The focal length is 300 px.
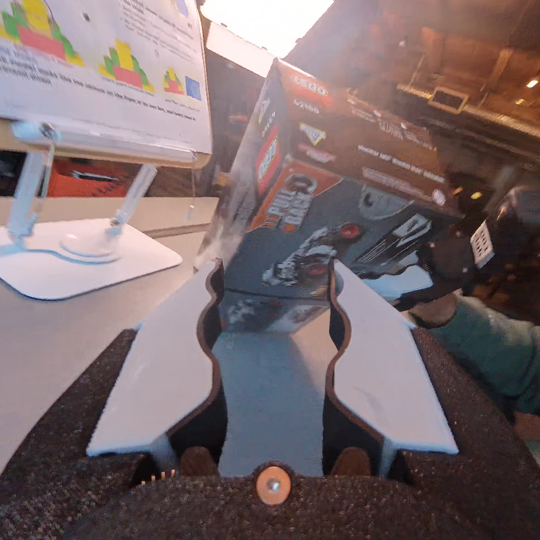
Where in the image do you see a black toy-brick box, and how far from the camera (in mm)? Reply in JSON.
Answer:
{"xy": [331, 207], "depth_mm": 185}

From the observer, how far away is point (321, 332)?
1.501 feet

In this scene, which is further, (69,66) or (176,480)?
(69,66)

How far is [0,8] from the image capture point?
260 millimetres

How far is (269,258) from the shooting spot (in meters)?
0.23

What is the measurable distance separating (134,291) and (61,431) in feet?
1.14

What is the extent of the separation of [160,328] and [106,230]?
46.4 centimetres

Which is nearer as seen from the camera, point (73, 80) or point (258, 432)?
point (258, 432)

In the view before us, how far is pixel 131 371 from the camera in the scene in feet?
0.26

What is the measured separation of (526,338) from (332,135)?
432 millimetres

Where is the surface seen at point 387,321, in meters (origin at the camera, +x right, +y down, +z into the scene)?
(0.038, 0.017, 0.094)

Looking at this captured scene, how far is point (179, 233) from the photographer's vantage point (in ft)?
1.99

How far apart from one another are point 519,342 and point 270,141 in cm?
44.7

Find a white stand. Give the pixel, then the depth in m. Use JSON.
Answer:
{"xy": [70, 258], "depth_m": 0.395}

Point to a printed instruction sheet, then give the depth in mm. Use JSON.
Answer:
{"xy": [78, 32], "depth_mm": 312}

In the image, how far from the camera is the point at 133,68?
366 millimetres

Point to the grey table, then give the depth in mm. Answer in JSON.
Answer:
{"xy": [0, 363], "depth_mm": 245}

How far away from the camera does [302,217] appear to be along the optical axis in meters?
0.19

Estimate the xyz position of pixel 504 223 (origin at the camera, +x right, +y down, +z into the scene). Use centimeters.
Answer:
(20.8, -4.0, 26.3)

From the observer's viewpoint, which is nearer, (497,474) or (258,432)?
(497,474)

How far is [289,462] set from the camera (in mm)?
246
